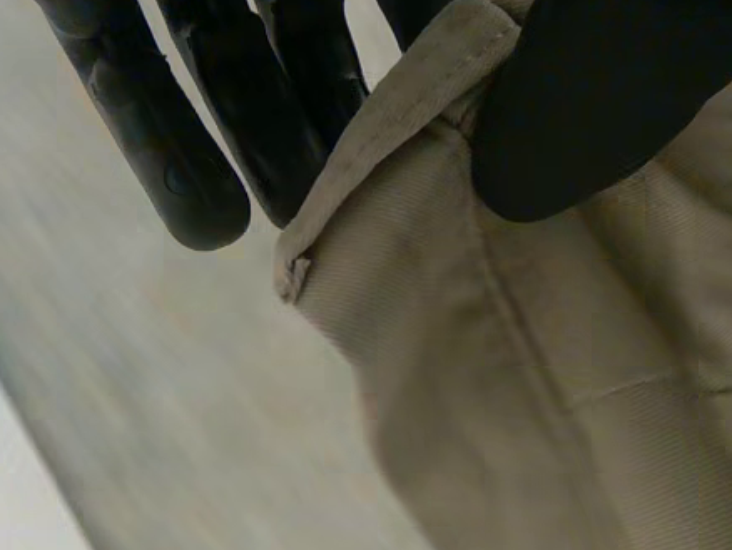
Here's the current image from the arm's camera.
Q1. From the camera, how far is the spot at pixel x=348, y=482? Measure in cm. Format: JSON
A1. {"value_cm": 67.9}

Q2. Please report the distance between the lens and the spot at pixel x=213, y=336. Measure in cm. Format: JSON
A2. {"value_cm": 67.0}

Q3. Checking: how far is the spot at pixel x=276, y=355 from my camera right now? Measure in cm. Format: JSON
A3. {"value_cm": 67.3}

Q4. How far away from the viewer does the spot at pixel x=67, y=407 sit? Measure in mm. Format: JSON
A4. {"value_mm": 667}

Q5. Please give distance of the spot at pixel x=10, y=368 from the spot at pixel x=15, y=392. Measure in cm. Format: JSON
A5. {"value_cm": 2.4}

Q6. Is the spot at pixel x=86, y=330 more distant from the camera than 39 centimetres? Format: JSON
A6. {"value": true}

